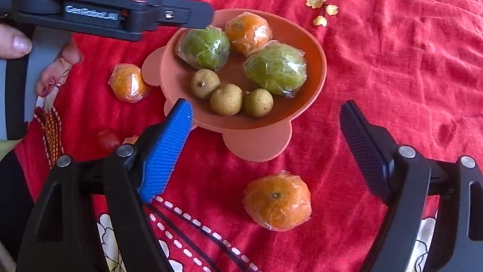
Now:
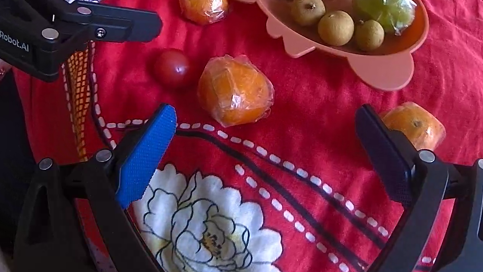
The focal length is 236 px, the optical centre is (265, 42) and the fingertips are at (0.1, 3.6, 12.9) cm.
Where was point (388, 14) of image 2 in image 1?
[273, 81]
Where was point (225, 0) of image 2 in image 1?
[142, 83]
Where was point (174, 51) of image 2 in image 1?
[108, 130]
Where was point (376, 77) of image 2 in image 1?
[246, 151]
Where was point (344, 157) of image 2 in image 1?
[230, 212]
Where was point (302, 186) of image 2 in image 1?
[196, 233]
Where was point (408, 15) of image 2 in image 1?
[295, 78]
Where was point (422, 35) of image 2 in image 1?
[312, 96]
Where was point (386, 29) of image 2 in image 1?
[276, 94]
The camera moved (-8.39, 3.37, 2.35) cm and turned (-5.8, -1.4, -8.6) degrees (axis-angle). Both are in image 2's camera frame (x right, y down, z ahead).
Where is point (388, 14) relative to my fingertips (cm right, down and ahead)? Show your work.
In image 1: (273, 81)
Lens distortion: too large to triangulate
Depth by eye ≈ 15.7 cm
Right of the camera ≈ 9.2 cm
Down from the camera ≈ -2.1 cm
Offset = (right, down, depth) - fingertips = (9.2, -2.1, 15.7) - (0.1, 3.6, 12.9) = (9.1, -5.7, 2.8) cm
Between the fingers? no
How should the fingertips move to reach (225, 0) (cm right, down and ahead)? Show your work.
In image 1: (142, 83)
Lens distortion: too large to triangulate
Depth by eye ≈ 18.0 cm
Right of the camera = (x - centre x) · depth / focal length = (225 - 265) · 18.0 / 236 = -3.1 cm
Down from the camera = (y - centre y) · depth / focal length = (0 - 42) · 18.0 / 236 = -3.2 cm
Offset = (right, down, depth) - fingertips = (-3.1, -3.2, 18.0) - (0.1, 3.6, 12.9) = (-3.2, -6.8, 5.1) cm
Between the fingers? no
